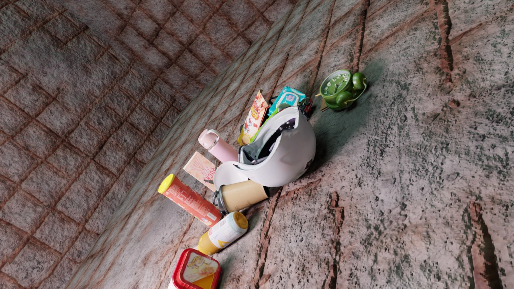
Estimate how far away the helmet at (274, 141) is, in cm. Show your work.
Opposite edges: (247, 178), (307, 118)
Real span across the view ~ 22.8 cm
Span in pixels = sqrt((307 - 247)**2 + (178 - 118)**2) = 85 px
Focal length ~ 370 px
Distance from the camera = focal length * real span / span in pixels = 370 * 22.8 / 85 = 99.2 cm
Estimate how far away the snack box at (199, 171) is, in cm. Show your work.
Opposite edges: (184, 165), (216, 189)
Real span across the view ~ 14.7 cm
Span in pixels = sqrt((216 - 184)**2 + (189 - 165)**2) = 40 px
Distance from the camera = focal length * real span / span in pixels = 370 * 14.7 / 40 = 136.0 cm
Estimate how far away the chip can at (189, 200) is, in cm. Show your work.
Opposite edges: (162, 181), (217, 222)
Real span across the view ~ 22.1 cm
Span in pixels = sqrt((217 - 162)**2 + (222 - 181)**2) = 69 px
Distance from the camera = focal length * real span / span in pixels = 370 * 22.1 / 69 = 118.5 cm
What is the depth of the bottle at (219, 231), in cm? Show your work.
Opposite edges: (200, 251), (245, 216)
Real span across the view ~ 16.2 cm
Span in pixels = sqrt((245 - 200)**2 + (251 - 216)**2) = 57 px
Distance from the camera = focal length * real span / span in pixels = 370 * 16.2 / 57 = 105.2 cm
